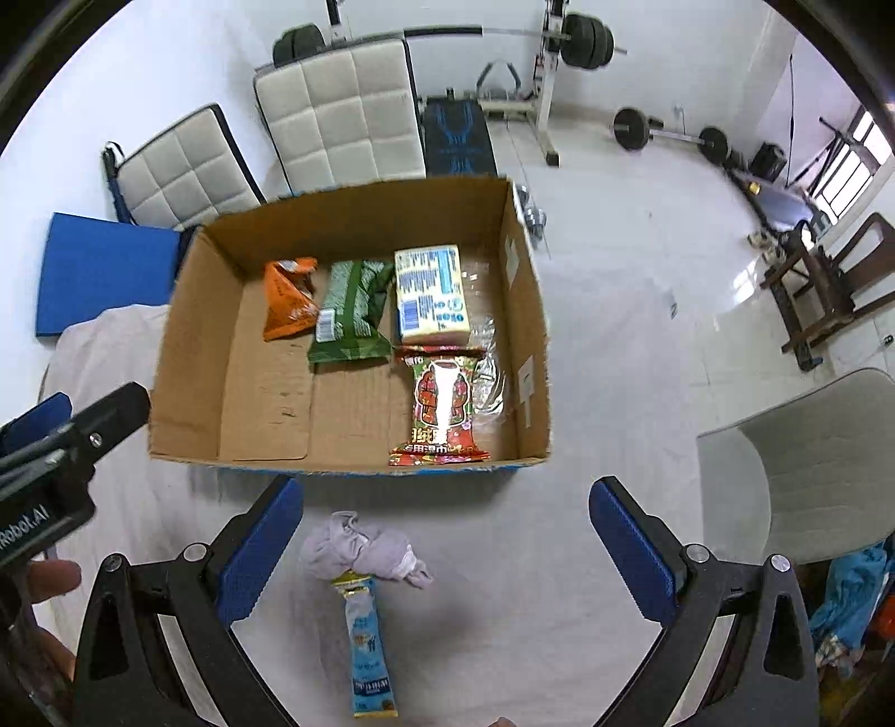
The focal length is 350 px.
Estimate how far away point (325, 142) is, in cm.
69.5
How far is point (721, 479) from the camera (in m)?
0.51
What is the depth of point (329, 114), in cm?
62.4
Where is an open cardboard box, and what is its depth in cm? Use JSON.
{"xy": [179, 330], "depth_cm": 25.6}
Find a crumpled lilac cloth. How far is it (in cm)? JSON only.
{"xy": [364, 551], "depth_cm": 25.1}
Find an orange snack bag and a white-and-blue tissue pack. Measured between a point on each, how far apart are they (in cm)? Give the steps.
Orange snack bag: pixel (287, 298), depth ≈ 30.6 cm
White-and-blue tissue pack: pixel (430, 294), depth ≈ 28.9 cm
Gap across the image ≈ 14.1 cm
Depth gap = 30.6 − 28.9 = 1.7 cm
Straight-line distance = √(gap across the image² + depth gap²) = √(14.1² + 1.7²) = 14.2 cm
